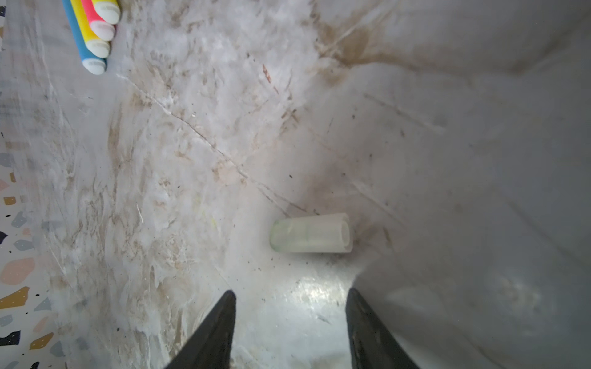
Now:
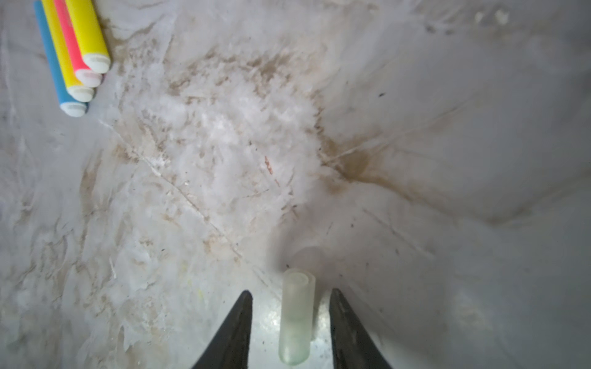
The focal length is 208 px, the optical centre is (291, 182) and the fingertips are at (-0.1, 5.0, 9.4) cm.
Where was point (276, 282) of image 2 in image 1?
[280, 195]
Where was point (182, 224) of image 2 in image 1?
[193, 157]
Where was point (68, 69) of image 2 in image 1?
[84, 22]
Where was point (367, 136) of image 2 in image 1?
[366, 8]
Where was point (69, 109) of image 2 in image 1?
[90, 65]
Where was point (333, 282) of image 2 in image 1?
[336, 183]
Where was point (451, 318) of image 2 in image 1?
[464, 196]
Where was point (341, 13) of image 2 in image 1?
out of view
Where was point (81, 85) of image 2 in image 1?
[97, 39]
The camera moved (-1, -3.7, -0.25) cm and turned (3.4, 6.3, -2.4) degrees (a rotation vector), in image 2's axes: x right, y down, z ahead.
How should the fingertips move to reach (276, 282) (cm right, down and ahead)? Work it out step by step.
Match in image 1: (280, 195)
Lens distortion: small
Without the rotation = (280, 195) rotated by (-3.4, -6.3, 2.4) degrees = (256, 207)
Shift in y = 207 - 282 = -75 px
Pixels from centre = 207 - 182 = 25 px
Depth = (focal length * move down - pixels from centre * move ahead) / shift = (208 * (-3.7) - 25 * (-0.25)) / (-75) = (-769.6 - (-6.25)) / (-75) = -763.35 / (-75) = 10.2 cm
Right of the camera ≈ -0.7 cm
Down from the camera ≈ 4.6 cm
Offset = (right, down, depth) - fingertips = (-0.7, 4.6, 10.2) - (-0.1, 5.0, 9.4) = (-0.6, -0.4, 0.8) cm
Would closing now pinch that exact spot? maybe
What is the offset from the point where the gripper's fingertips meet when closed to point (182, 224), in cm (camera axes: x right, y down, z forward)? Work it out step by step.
Match in image 1: (193, 157)
Lens distortion: small
Without the rotation = (193, 157) rotated by (-3.4, -6.3, 2.4) degrees = (165, 164)
Shift in y = 164 - 224 = -60 px
Pixels from centre = 164 - 182 = -18 px
Depth = (focal length * move down - pixels from centre * move ahead) / shift = (208 * (-3.7) - (-18) * (-0.25)) / (-60) = (-769.6 - 4.5) / (-60) = -774.1 / (-60) = 12.9 cm
Right of the camera ≈ -6.8 cm
Down from the camera ≈ 2.4 cm
Offset = (right, down, depth) - fingertips = (-6.8, 2.4, 12.9) - (-0.1, 5.0, 9.4) = (-6.7, -2.6, 3.5) cm
Would closing now pinch that exact spot? no
